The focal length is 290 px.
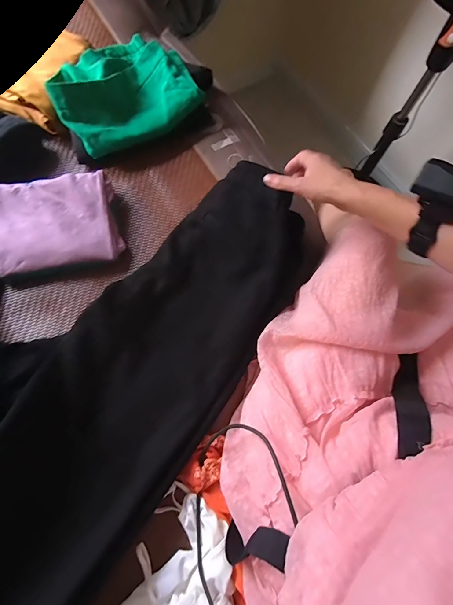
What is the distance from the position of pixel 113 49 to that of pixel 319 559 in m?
0.794

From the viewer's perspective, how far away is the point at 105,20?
0.650 meters

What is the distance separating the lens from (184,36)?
87.6cm

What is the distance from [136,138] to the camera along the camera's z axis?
54.4 centimetres

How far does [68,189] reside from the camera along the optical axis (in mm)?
510

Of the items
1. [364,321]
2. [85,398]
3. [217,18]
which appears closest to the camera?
[364,321]

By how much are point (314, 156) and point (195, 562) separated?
0.565m

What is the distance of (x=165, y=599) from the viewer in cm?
37.6

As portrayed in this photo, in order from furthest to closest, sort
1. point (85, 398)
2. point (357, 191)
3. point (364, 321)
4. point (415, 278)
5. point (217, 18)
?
1. point (217, 18)
2. point (415, 278)
3. point (85, 398)
4. point (364, 321)
5. point (357, 191)

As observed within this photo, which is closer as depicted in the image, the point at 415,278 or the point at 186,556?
the point at 186,556

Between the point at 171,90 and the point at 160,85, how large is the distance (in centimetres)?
2.3

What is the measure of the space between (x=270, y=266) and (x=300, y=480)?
0.289 m

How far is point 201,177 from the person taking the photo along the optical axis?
564mm

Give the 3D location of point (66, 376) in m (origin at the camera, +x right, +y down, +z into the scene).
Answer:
(-0.239, 0.111, 0.441)

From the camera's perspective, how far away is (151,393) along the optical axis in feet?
1.559

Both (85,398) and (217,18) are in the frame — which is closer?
(85,398)

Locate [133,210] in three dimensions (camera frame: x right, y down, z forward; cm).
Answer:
(-17.4, -17.2, 55.3)

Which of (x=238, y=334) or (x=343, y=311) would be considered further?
(x=238, y=334)

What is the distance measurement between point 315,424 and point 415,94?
2.620 ft

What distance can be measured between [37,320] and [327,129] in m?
1.296

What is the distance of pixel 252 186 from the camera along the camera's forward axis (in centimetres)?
46.7

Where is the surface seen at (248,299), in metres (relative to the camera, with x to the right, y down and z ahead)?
(0.035, -0.005, 0.481)

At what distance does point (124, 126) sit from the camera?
1.763ft
